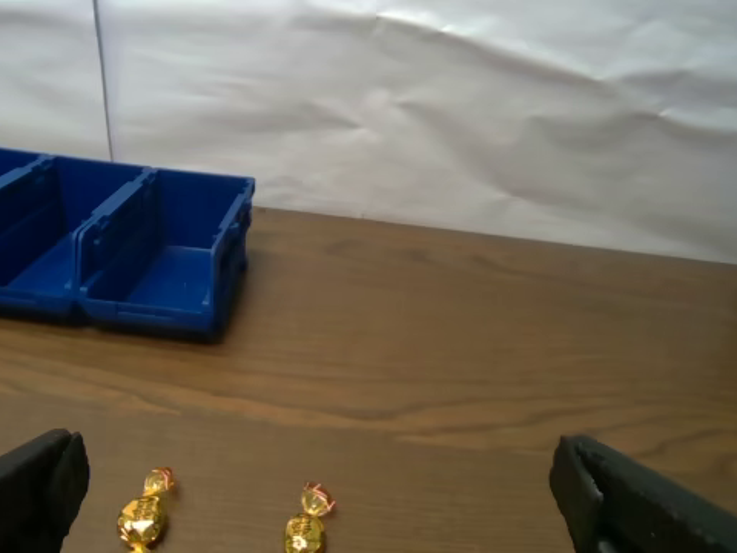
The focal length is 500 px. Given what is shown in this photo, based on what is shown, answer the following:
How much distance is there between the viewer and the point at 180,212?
47.7 cm

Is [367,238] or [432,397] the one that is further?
[367,238]

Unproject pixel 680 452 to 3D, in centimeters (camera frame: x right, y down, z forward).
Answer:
(21.3, 12.0, 36.0)

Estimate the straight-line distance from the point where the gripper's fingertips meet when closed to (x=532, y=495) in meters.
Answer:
0.254

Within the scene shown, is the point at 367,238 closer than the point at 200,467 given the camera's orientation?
No

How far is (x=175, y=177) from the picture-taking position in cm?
46.0

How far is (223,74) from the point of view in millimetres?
536

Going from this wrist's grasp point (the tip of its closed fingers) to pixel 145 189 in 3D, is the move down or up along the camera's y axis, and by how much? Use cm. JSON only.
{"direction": "up", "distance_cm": 10.8}

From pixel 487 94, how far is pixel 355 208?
0.194 m

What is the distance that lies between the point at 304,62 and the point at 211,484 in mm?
432

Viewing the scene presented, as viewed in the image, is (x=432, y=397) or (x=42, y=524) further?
(x=432, y=397)

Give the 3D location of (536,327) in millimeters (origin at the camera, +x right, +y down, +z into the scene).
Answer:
(151, 47, 470)

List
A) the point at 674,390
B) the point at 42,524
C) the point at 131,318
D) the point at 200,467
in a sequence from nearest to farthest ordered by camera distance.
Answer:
the point at 42,524, the point at 200,467, the point at 131,318, the point at 674,390

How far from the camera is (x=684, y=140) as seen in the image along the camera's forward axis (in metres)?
0.587

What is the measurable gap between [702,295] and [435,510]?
452 millimetres

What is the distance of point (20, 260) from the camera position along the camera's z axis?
41.2cm

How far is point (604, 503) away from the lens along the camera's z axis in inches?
3.40

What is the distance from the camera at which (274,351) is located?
383 mm

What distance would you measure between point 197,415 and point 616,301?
431mm

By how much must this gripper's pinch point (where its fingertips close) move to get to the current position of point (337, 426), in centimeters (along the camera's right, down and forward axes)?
(-1.3, 6.7, 23.0)

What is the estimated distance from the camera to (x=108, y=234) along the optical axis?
368 millimetres

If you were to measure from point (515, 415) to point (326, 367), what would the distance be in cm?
13.9

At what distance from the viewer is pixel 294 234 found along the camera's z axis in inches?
22.19

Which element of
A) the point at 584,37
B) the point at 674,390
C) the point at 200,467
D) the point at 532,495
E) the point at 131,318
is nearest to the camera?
the point at 200,467

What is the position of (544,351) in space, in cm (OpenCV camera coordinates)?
(14.8, 6.3, 44.0)

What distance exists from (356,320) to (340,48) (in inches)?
11.53

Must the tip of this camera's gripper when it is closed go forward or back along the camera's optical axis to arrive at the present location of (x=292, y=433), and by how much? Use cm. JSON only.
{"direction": "forward", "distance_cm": 21.7}
